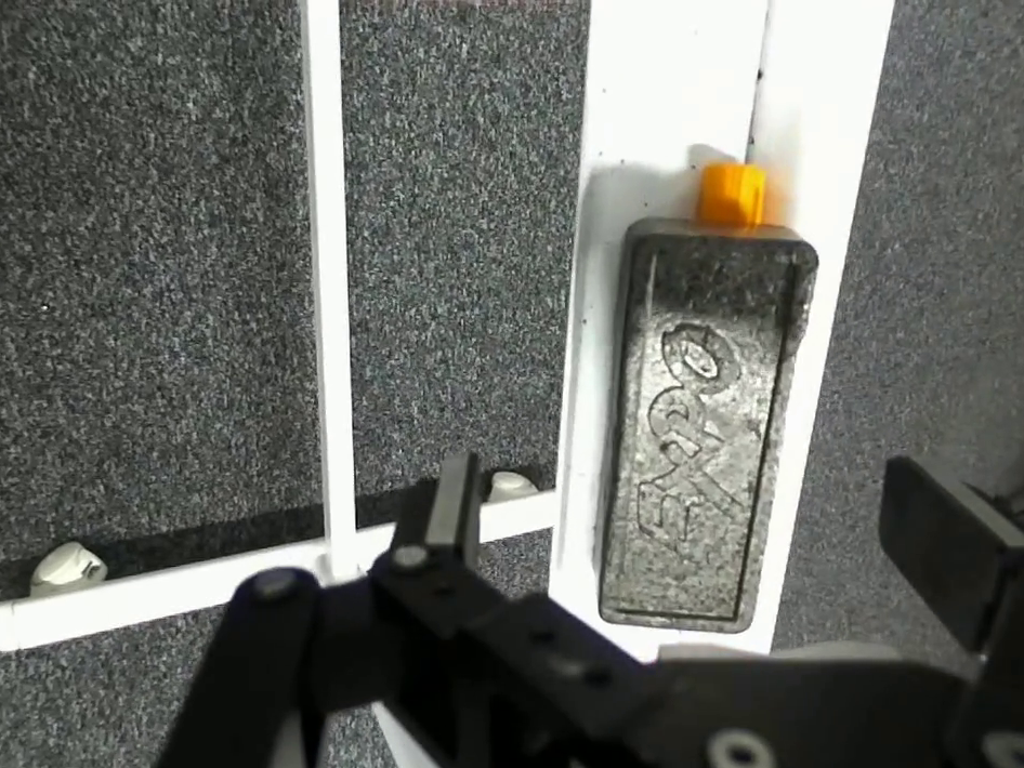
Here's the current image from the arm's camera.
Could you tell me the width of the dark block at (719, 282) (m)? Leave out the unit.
0.05
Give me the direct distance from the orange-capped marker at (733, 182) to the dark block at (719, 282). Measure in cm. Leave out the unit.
4
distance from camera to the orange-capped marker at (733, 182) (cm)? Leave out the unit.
23
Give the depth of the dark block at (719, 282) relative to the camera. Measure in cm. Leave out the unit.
20
